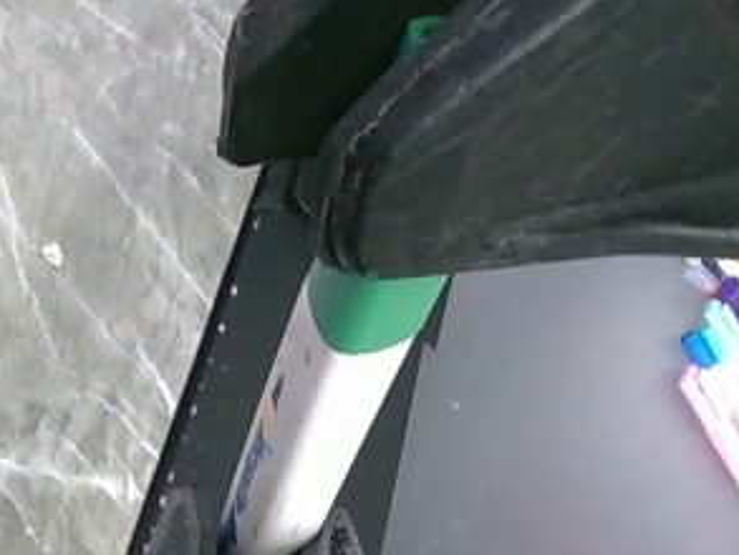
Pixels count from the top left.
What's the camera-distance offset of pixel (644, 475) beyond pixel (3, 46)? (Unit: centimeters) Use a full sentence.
With pixel (3, 46) set to zero depth, pixel (644, 475) sits at 22.7 cm.

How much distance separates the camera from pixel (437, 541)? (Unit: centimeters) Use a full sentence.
The camera sees pixel (437, 541) at a depth of 47.7 cm.

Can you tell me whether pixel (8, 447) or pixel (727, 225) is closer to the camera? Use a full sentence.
From the camera's viewpoint, the closer of pixel (8, 447) and pixel (727, 225) is pixel (727, 225).

